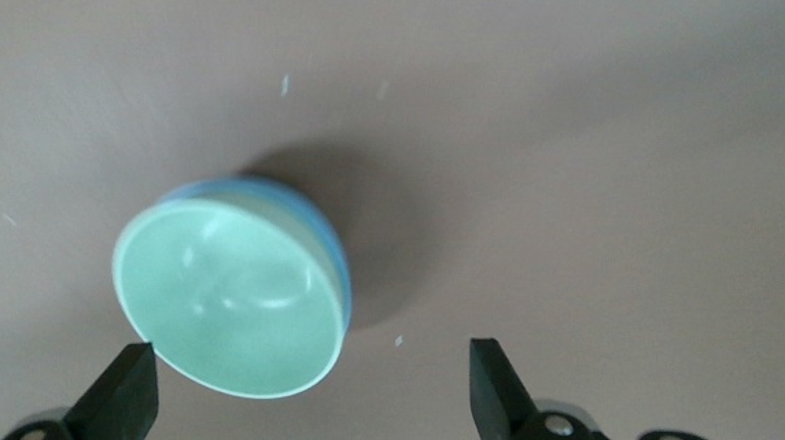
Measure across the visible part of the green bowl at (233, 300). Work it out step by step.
Physical span ≈ 12.6 cm
Edge pixels: (231, 177), (231, 394)
Span in the image = 394 - 177 = 217 px
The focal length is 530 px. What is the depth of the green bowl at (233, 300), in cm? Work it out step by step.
Distance = focal length · physical span / span in the image = 530 · 12.6 / 217 = 30.8 cm
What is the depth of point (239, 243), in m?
0.326
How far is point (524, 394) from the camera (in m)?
0.117
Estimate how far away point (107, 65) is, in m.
0.328
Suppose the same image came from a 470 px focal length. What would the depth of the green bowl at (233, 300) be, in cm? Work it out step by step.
Distance = focal length · physical span / span in the image = 470 · 12.6 / 217 = 27.3 cm
